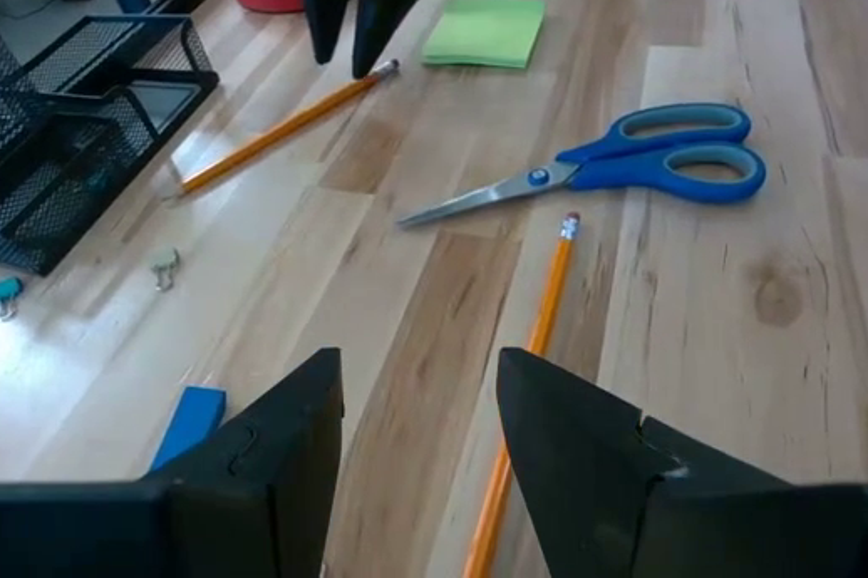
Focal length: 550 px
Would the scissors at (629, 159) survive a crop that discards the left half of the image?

Yes

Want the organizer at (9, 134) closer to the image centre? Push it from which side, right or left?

Left

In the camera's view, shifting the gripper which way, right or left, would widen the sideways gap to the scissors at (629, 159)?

Left

